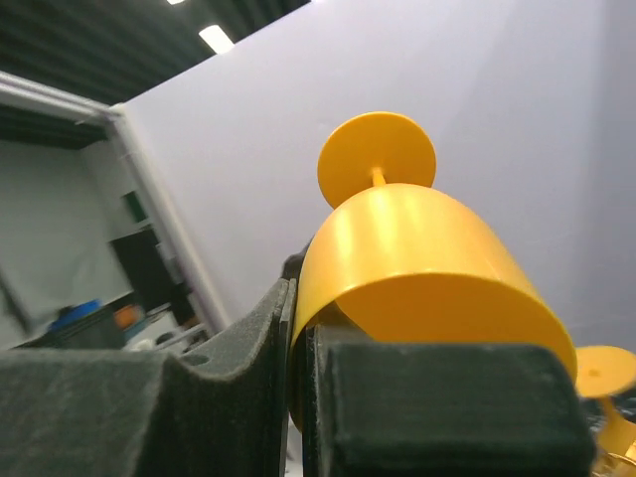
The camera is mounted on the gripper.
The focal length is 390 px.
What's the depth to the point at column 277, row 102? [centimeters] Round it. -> 79 cm
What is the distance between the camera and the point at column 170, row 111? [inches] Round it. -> 32 in
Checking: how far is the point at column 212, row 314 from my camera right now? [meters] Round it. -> 0.84 m
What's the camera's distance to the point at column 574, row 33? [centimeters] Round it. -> 71 cm
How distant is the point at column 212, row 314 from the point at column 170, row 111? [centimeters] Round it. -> 44 cm
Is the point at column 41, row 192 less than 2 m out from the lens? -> No
